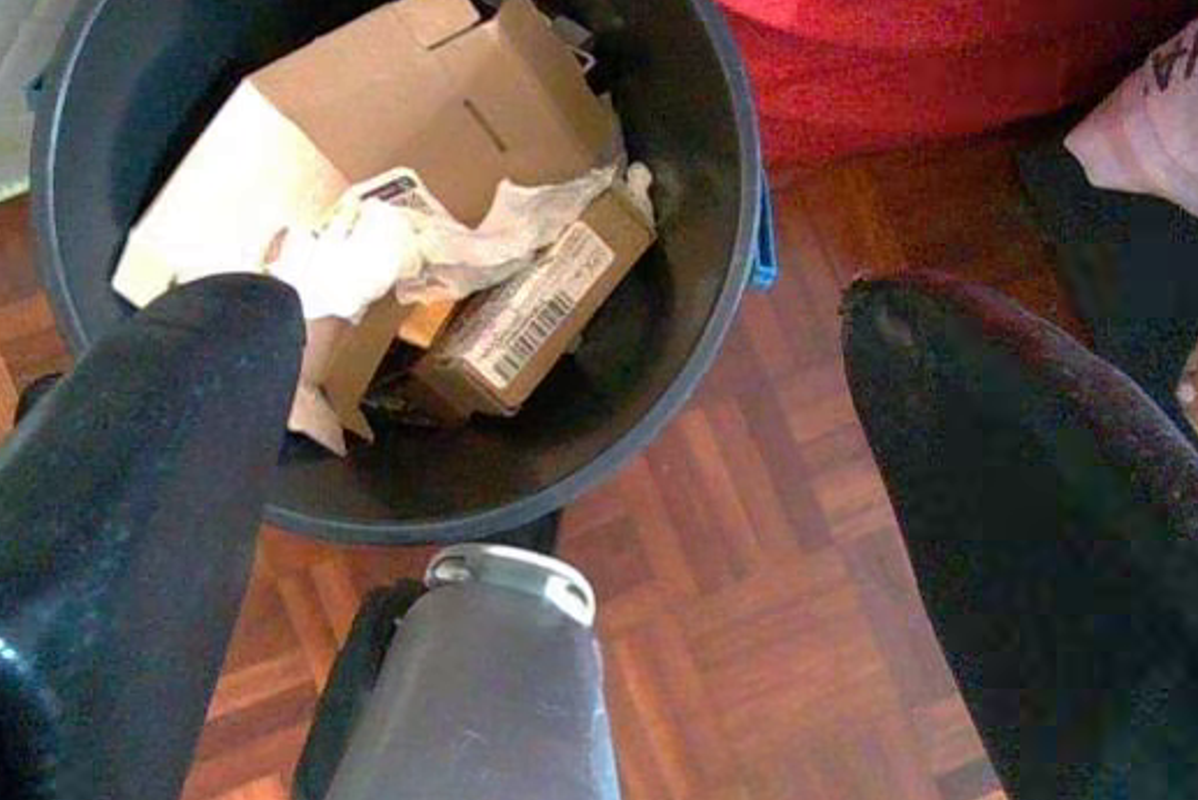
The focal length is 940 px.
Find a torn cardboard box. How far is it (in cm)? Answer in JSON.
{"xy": [390, 119], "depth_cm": 47.2}
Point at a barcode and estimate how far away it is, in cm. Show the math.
Location: (534, 344)
Endpoints: (498, 375), (566, 296)
Span in the image = sqrt((566 - 498)^2 + (375 - 296)^2) = 104 px
Physical span ≈ 5.5 cm
Distance = focal length * physical span / span in the image = 940 * 5.5 / 104 = 49.7 cm
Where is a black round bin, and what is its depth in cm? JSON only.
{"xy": [399, 168], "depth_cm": 48.8}
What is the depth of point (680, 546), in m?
0.657
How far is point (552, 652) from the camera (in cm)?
27.8
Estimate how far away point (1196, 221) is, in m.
0.465
